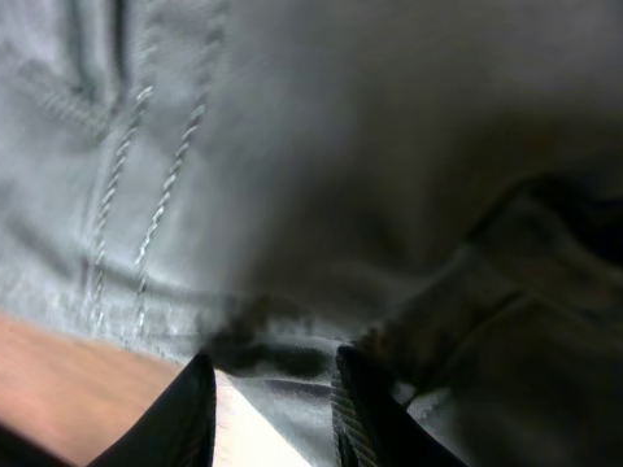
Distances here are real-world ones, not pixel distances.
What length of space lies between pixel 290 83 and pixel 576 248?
0.06 meters

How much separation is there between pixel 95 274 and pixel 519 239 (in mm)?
122

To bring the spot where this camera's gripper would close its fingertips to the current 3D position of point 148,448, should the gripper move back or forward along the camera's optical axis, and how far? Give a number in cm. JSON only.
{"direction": "back", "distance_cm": 3.9}

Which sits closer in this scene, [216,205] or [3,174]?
[216,205]

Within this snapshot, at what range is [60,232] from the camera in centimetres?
13.3

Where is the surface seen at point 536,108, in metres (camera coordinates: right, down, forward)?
(0.039, -0.022, 0.077)

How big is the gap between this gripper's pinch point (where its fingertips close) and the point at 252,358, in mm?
25

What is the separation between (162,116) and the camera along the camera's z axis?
0.10 m

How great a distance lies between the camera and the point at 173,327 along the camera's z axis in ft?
0.41

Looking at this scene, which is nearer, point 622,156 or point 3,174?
point 622,156

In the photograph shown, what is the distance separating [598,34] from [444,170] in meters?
0.03

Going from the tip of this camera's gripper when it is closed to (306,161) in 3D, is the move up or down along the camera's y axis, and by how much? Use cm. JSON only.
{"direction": "up", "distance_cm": 5.1}

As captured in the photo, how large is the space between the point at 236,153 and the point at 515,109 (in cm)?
5.9

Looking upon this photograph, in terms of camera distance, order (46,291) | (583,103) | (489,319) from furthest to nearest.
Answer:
(46,291), (489,319), (583,103)

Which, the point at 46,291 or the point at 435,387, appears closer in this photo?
the point at 435,387

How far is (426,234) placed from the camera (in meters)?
0.09

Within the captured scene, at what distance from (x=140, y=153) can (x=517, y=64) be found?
0.09 meters

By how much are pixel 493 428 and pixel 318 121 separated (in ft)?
0.28

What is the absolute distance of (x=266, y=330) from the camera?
0.370 ft

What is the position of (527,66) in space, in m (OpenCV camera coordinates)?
(0.036, -0.028, 0.074)

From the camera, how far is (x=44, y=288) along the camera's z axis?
5.77 inches

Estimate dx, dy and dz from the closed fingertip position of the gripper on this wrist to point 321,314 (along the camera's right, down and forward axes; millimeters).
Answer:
(12, -14, 13)

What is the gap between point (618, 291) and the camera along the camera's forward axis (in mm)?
83

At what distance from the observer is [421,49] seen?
0.255 ft

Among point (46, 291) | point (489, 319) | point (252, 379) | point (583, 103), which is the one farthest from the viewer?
point (46, 291)

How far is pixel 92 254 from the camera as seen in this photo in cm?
13.0

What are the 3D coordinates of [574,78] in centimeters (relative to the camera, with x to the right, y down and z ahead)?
(4.3, -2.6, 7.3)
